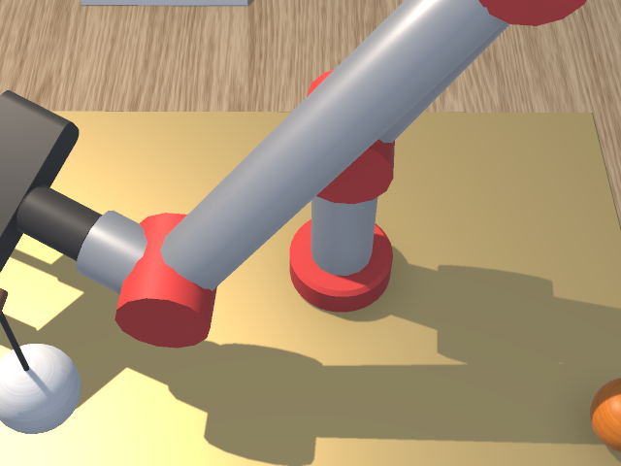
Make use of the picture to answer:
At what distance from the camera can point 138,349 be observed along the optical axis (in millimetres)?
870

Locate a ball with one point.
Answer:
(38, 389)

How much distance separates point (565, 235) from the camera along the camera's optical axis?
0.951 m

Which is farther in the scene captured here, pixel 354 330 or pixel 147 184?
pixel 147 184

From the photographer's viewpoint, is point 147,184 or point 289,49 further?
point 289,49

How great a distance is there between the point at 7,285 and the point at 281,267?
0.264 m

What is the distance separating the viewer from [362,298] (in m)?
0.879

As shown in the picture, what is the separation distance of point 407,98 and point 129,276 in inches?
10.20

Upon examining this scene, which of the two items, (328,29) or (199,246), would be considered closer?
(199,246)

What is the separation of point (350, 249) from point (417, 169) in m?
0.192

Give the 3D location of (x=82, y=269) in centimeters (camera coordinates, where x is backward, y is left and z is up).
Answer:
(-75.3, 18.0, -2.9)

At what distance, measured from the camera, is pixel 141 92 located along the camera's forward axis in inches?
77.05

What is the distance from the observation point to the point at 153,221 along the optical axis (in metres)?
0.757

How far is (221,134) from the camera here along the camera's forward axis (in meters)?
1.027

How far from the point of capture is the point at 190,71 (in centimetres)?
199.5

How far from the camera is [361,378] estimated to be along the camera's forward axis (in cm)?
85.5

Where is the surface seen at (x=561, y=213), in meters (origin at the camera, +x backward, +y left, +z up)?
(-0.968, -0.256, 0.020)

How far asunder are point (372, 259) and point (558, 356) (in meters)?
0.192
